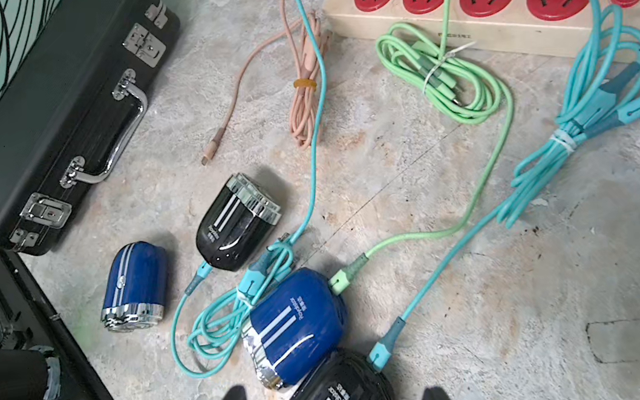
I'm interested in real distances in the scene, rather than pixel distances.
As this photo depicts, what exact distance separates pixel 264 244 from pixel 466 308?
163 millimetres

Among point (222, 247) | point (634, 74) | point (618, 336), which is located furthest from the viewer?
point (222, 247)

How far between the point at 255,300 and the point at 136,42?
1.033 ft

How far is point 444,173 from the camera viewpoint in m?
0.279

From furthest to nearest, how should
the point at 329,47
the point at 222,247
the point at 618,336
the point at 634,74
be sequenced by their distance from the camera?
the point at 329,47, the point at 222,247, the point at 634,74, the point at 618,336

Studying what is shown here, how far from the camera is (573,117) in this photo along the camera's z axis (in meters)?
0.225

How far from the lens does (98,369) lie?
390 mm

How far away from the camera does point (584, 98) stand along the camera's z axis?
224 millimetres

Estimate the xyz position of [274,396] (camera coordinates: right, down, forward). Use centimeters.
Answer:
(-3.1, 12.8, 29.6)

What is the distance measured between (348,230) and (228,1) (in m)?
0.319

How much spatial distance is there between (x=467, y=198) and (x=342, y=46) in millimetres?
173

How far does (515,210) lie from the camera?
23.7 cm

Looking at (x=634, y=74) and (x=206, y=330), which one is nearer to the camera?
(x=634, y=74)

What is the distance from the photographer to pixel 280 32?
40.8 centimetres

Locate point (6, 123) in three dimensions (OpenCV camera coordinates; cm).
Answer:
(-37.6, -8.7, 49.3)

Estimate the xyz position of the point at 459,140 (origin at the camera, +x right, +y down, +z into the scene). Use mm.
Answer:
(98, -40, 281)

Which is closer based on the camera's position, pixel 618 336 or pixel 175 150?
pixel 618 336

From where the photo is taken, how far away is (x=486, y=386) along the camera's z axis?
233 mm

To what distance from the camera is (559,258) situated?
23.2 centimetres

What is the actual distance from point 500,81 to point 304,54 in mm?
177

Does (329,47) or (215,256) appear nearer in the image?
(215,256)

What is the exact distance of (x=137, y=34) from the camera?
447 millimetres

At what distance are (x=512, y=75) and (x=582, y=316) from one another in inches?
5.90
